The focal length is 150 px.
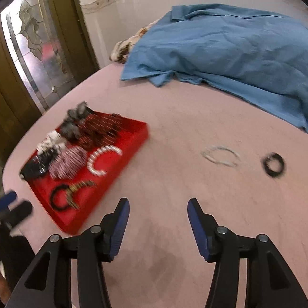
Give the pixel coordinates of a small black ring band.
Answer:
(273, 165)

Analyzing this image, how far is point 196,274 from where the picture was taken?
134mm

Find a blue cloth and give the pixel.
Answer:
(243, 44)

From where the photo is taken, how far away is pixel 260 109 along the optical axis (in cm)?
32.7

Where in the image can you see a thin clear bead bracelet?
(220, 155)

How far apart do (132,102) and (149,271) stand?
0.39 m

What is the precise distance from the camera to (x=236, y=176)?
21.8cm

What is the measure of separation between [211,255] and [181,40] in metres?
0.59

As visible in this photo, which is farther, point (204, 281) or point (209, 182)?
point (209, 182)

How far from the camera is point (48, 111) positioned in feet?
1.67

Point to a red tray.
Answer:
(134,141)

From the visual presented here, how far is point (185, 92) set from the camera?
40.6cm

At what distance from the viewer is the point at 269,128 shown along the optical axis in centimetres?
27.5

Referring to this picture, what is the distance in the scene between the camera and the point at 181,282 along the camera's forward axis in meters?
0.13

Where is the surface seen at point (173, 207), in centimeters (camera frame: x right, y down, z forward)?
(2.8, 7.8, 20.3)

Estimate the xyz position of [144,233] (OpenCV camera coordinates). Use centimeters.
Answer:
(-1.5, 11.1, 18.1)

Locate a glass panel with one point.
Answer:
(30, 54)

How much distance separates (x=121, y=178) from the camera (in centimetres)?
24.5

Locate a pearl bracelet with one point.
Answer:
[103,160]

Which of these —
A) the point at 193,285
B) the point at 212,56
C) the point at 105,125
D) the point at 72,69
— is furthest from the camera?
the point at 72,69

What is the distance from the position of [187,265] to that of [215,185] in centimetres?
13.1

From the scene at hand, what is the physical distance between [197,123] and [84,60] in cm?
107.4

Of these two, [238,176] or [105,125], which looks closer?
[238,176]
